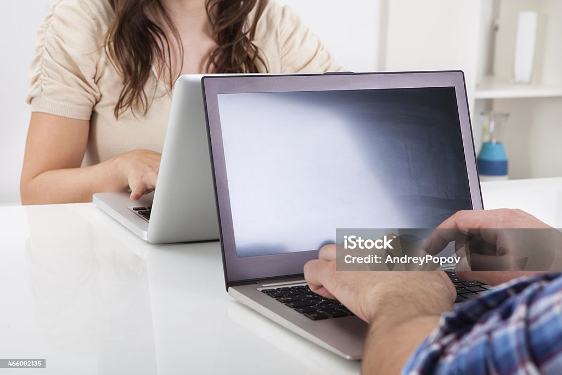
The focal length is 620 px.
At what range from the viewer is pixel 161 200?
0.77 m

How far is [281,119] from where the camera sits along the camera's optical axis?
0.70m

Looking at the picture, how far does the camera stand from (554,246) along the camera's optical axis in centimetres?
65

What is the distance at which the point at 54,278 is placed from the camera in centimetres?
69

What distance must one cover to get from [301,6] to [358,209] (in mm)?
1461

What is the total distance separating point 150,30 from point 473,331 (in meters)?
1.21

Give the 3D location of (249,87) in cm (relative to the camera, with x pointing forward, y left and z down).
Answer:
(70, 3, -11)

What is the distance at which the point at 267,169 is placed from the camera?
0.69 meters

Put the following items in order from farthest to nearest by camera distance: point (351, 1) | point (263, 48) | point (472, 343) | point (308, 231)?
point (351, 1) > point (263, 48) > point (308, 231) > point (472, 343)

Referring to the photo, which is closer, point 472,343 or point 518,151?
point 472,343

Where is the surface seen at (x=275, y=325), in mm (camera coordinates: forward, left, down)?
(566, 5, 125)

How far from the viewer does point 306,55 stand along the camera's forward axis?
1562 millimetres

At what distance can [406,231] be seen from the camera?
73cm

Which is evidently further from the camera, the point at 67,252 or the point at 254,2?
the point at 254,2

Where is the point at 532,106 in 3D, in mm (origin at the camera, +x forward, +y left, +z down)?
(2383, -963, -309)

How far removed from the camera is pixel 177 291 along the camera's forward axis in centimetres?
65

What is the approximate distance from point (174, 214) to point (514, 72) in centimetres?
184

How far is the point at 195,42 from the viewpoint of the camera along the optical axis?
1459mm

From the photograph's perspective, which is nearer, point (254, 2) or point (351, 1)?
point (254, 2)

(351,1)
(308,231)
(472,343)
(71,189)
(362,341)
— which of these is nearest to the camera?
(472,343)

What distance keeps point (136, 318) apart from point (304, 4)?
1646 mm

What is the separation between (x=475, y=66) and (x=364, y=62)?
0.38m

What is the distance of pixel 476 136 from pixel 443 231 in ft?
6.24
